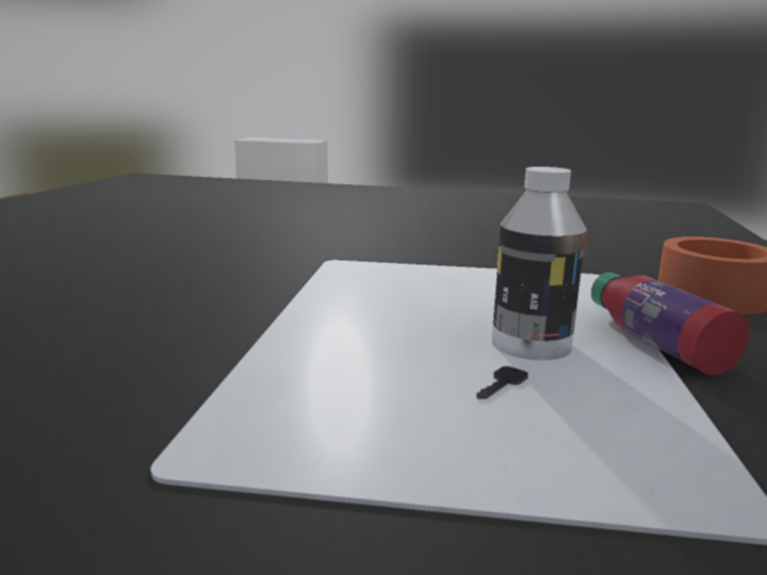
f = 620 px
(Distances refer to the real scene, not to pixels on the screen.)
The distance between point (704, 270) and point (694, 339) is 7 inches.
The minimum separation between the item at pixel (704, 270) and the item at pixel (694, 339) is 3 inches.
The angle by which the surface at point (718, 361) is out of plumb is 0°.
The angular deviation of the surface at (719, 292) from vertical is 0°.
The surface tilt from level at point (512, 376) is 1°.
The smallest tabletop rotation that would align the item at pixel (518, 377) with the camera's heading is 39°.
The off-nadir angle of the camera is 72°.
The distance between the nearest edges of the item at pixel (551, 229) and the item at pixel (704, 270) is 7 inches.
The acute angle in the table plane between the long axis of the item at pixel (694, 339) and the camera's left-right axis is 72°.
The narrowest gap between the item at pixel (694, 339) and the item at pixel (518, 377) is 4 inches.
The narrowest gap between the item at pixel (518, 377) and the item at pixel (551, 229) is 1 inch.
